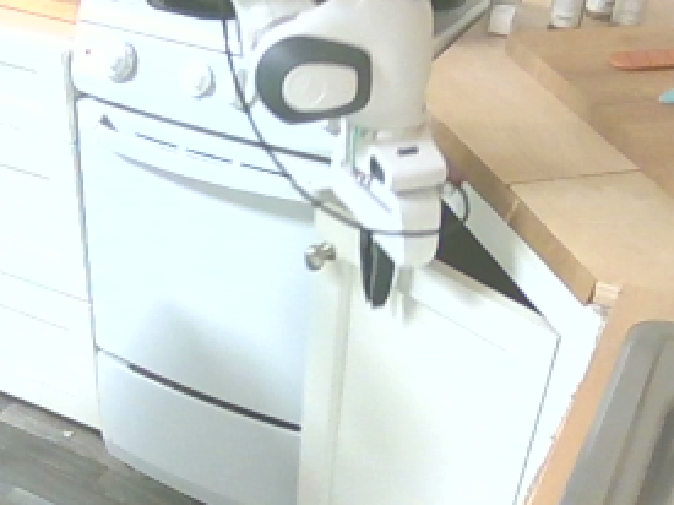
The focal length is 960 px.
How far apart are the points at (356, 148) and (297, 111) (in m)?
0.089
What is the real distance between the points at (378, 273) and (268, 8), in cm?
29.9
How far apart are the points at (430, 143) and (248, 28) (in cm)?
21.1
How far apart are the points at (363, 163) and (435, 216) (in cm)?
8.9
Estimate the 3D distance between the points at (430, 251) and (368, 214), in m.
0.093
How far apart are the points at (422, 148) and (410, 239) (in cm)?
8.9
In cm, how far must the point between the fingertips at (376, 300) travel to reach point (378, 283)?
3.2
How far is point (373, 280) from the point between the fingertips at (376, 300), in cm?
3.8
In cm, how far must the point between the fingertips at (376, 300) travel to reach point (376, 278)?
4.0
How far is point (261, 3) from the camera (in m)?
0.950
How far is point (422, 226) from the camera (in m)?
0.937
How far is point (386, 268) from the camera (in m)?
1.052
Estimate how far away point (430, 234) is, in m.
0.943
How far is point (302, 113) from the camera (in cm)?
89.0
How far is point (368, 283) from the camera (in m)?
1.070
